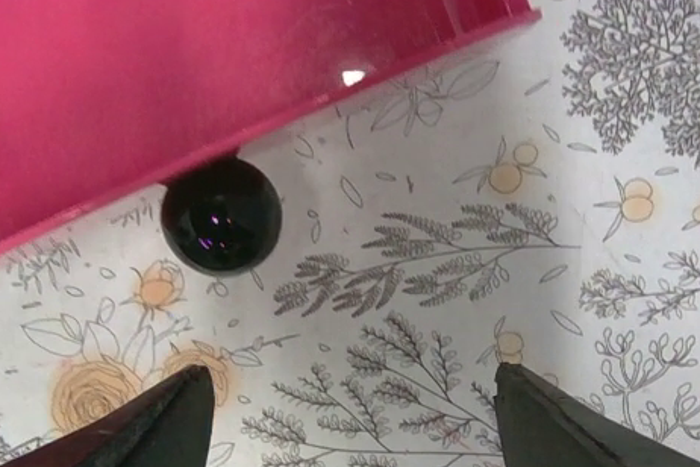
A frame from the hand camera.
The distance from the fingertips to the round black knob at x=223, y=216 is 5 cm.
